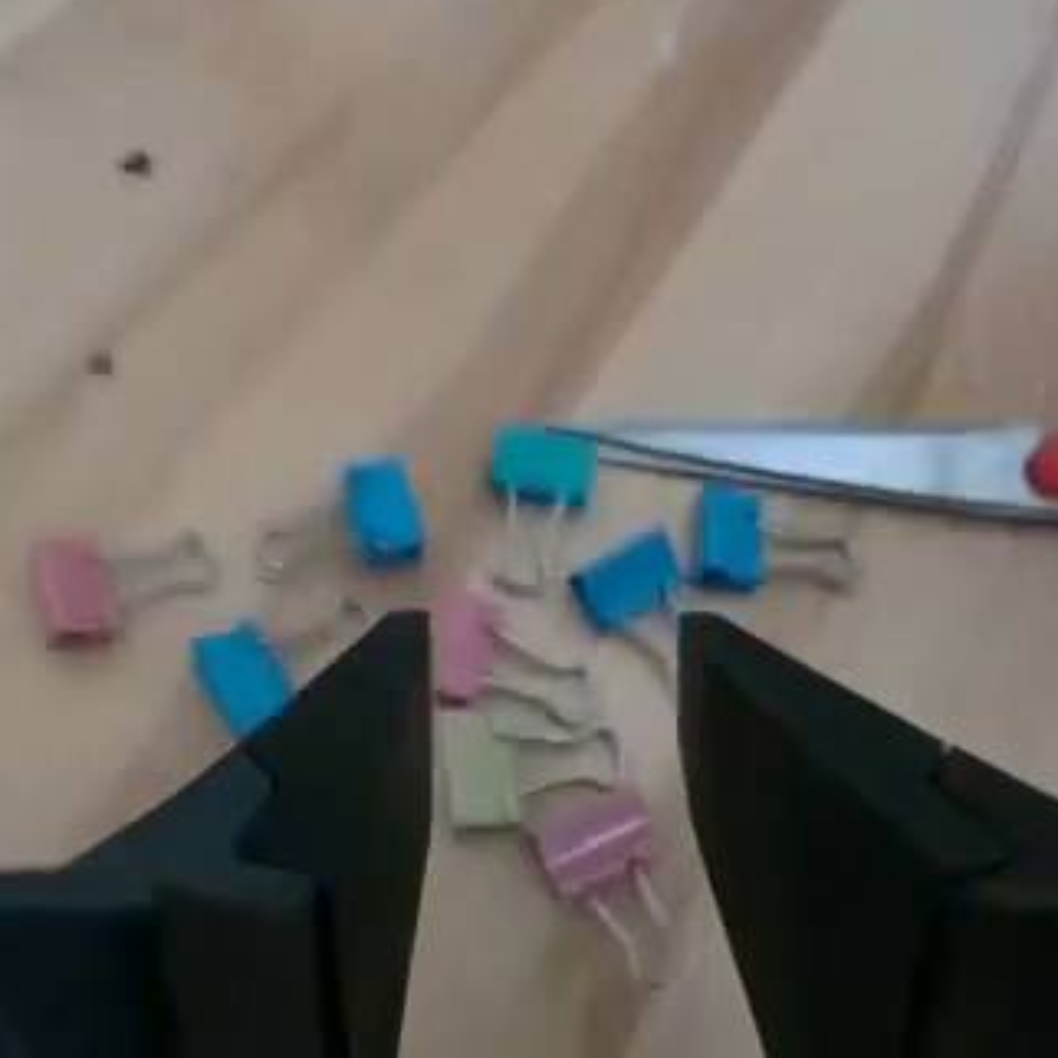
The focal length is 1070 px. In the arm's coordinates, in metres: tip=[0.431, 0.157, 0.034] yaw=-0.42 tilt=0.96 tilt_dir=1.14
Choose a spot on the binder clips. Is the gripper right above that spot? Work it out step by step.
Binder clips: pixel (474, 616)
Spot straight below the gripper: (518, 770)
Offset right in the image ≈ -0.006 m
Offset up in the image ≈ 0.023 m
Image right, in the arm's axes = (cos(yaw), sin(yaw)) = (cos(-0.42), sin(-0.42)) = (0.913, -0.408)
Image up, in the arm's axes = (-sin(yaw), cos(yaw)) = (0.408, 0.913)
Move = offset right × image right + offset up × image up = -0.006 × (0.913, -0.408) + 0.023 × (0.408, 0.913) = (0.004, 0.023) m
Target = tip + move = (0.431, 0.157) + (0.004, 0.023) = (0.435, 0.180) m
Distance to move = √(0.004² + 0.023²) = 0.023 m
Lined up (within 0.02 m)? 0.023 ≥ 0.02, so no
